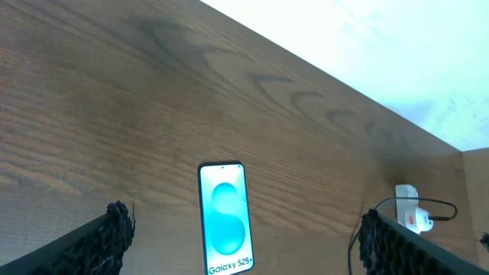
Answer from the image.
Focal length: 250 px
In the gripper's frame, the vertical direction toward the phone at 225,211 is down.
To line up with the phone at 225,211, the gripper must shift left.
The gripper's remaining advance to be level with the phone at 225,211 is 8.2 inches.
